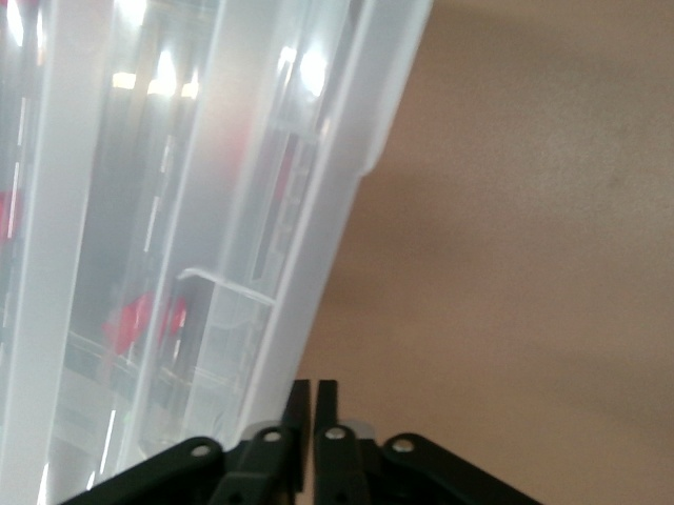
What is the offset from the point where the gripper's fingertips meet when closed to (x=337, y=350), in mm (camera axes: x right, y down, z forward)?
(9, 16, 157)

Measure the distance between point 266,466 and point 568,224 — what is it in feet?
0.814

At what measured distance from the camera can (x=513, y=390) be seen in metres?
0.298

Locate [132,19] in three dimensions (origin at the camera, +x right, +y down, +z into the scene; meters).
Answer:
(-0.107, -0.121, 0.207)

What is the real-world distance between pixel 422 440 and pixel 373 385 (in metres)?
0.215

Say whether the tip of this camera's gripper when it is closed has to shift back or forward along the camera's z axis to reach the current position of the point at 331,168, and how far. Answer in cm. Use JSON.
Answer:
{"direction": "back", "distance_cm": 2.1}

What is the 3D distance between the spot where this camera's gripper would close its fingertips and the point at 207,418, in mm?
66

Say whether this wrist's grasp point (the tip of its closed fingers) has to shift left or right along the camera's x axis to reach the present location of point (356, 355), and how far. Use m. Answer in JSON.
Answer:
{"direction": "right", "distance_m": 0.024}

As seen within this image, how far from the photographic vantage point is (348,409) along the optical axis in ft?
1.081

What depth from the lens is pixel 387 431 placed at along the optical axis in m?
0.326

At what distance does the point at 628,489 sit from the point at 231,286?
1.053 feet

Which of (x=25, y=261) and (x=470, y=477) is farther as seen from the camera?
(x=25, y=261)

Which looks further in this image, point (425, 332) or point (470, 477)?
point (425, 332)

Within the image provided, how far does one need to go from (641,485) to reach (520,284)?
17.2cm

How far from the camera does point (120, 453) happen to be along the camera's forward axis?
0.751 feet

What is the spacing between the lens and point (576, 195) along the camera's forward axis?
0.263 meters

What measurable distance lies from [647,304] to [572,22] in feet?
0.610

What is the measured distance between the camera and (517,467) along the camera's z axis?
12.16 inches

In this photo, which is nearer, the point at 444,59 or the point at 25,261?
the point at 25,261

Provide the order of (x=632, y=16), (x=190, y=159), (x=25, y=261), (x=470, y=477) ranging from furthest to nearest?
(x=632, y=16), (x=25, y=261), (x=190, y=159), (x=470, y=477)

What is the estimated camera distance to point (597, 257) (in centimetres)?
26.8

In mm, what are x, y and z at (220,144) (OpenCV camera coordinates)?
(-54, -50, 185)

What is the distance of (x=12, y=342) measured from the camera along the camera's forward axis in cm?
22.3

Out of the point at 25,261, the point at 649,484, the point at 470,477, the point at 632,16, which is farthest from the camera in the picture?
the point at 649,484

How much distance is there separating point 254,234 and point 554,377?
0.782 ft

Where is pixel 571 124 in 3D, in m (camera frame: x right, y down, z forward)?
(0.146, -0.082, 0.255)

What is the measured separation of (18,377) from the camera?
22.8 centimetres
